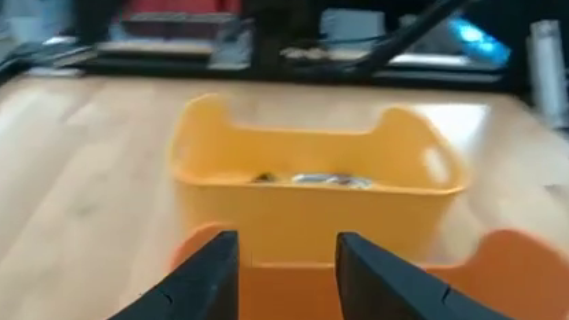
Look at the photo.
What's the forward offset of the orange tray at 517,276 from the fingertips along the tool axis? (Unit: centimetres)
Around 11.2 cm forward.

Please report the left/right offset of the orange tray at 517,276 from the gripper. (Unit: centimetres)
For the orange tray at 517,276: 13.4 cm to the right.

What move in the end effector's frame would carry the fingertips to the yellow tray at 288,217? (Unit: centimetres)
The hand-frame displacement from the fingertips to the yellow tray at 288,217 is 1.1 cm to the right, 6.7 cm down and 15.9 cm forward.

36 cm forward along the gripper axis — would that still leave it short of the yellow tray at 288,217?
No.

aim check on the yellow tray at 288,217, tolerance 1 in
No.

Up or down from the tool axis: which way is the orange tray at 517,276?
To aim directly at the orange tray at 517,276, the end effector must shift, in its own frame, down.

